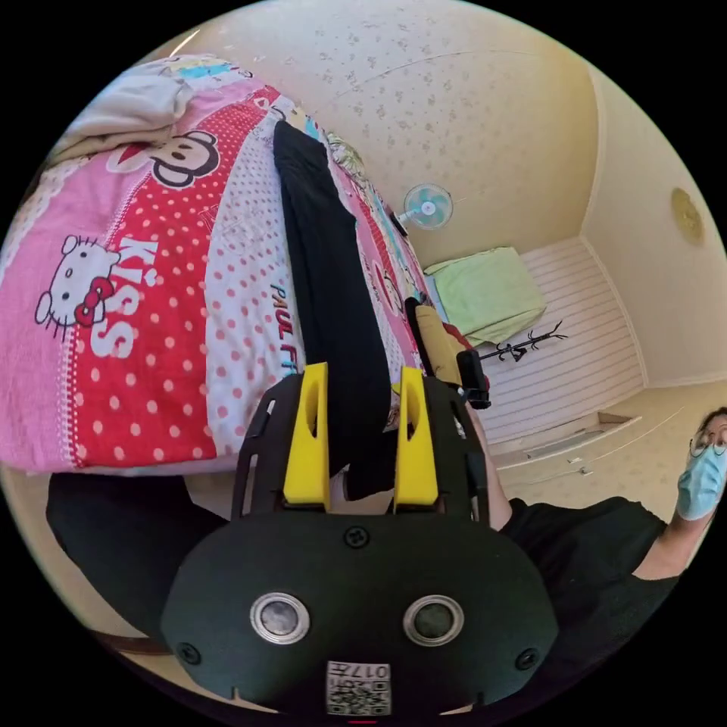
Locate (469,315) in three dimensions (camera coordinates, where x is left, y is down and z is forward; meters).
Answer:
(-1.008, -0.558, 1.937)

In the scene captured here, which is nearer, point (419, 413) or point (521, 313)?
point (419, 413)

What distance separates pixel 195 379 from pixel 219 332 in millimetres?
45

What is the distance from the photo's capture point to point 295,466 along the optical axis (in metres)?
0.069

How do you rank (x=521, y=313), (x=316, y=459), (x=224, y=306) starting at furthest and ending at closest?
(x=521, y=313), (x=224, y=306), (x=316, y=459)

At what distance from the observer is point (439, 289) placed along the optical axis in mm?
2070

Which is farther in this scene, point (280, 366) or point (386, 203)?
point (386, 203)

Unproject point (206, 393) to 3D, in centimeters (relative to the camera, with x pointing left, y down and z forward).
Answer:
(11.9, 1.6, 13.2)

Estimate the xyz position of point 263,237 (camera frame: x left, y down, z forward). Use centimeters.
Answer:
(13.4, -17.4, 22.6)

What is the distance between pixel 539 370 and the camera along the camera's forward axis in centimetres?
186.0

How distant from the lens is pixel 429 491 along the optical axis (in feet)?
0.205

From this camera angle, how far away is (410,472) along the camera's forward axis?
0.068 metres

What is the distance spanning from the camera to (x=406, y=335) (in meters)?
0.590

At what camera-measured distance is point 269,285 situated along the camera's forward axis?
21.2 cm

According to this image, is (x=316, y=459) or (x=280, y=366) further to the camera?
(x=280, y=366)

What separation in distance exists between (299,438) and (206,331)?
0.429ft

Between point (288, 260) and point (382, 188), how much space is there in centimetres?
149.6

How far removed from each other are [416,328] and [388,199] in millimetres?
1303

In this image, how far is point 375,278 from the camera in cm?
54.5

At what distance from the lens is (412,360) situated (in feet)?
1.822

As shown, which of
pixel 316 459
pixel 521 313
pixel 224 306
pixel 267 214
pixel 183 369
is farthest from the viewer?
pixel 521 313

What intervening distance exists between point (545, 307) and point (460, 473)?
2468mm

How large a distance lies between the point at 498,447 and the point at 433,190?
8.089 ft
